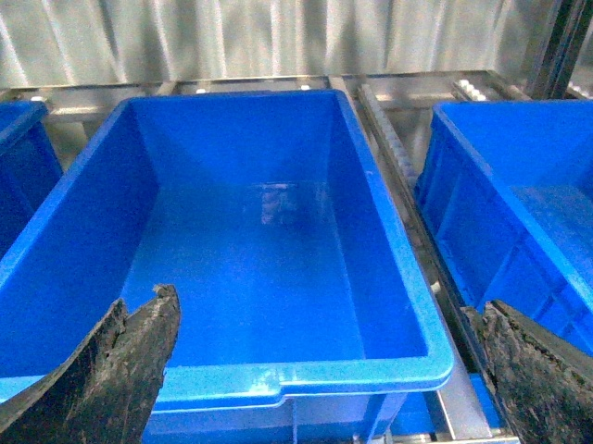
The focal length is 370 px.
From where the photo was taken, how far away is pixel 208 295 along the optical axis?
505 mm

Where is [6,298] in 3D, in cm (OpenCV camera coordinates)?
(-24.2, 6.0, 30.6)

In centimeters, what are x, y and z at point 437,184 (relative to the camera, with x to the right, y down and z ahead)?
(21.9, -6.5, 57.3)

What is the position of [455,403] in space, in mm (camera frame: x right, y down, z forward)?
(152, 170, 350)

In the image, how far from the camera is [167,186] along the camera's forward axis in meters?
0.689

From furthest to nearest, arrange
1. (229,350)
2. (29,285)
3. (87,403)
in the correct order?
(229,350) → (29,285) → (87,403)

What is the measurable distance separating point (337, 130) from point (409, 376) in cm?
42.8

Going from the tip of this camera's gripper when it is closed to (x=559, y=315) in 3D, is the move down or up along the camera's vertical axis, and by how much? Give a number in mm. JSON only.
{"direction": "down", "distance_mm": 56}

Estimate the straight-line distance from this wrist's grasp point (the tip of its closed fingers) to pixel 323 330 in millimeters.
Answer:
377

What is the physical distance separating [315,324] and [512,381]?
1.295ft

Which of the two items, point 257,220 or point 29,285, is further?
point 257,220

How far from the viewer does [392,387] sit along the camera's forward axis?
0.237 metres

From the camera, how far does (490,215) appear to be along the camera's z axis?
419 millimetres

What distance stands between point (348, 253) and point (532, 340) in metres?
0.436

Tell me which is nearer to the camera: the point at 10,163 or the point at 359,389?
the point at 359,389

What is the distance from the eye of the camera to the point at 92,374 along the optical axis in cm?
7.0

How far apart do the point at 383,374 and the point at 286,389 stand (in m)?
0.062

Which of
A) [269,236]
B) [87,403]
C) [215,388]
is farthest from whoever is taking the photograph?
[269,236]

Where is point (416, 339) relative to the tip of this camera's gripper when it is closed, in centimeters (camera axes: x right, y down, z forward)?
(8.1, 6.2, 17.2)

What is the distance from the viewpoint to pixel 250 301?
500 millimetres

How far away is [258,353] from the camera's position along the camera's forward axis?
1.422 feet

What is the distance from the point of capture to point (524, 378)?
0.270ft

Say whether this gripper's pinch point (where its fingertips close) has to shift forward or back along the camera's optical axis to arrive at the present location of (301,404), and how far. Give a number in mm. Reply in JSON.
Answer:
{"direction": "forward", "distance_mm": 169}

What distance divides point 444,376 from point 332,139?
1.528 feet

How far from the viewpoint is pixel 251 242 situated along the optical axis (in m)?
0.589

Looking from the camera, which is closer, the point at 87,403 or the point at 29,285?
the point at 87,403

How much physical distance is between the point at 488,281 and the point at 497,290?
0.020 meters
